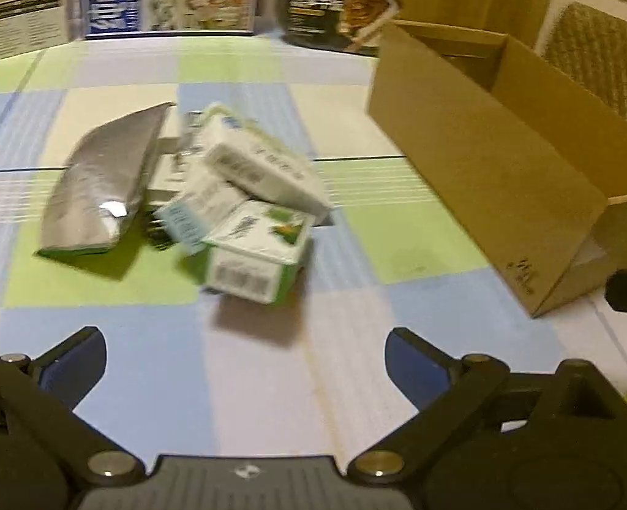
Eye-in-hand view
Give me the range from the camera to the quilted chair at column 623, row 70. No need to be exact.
74 centimeters
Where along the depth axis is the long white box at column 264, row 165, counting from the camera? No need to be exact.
35 centimeters
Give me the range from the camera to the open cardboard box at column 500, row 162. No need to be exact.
37 centimeters
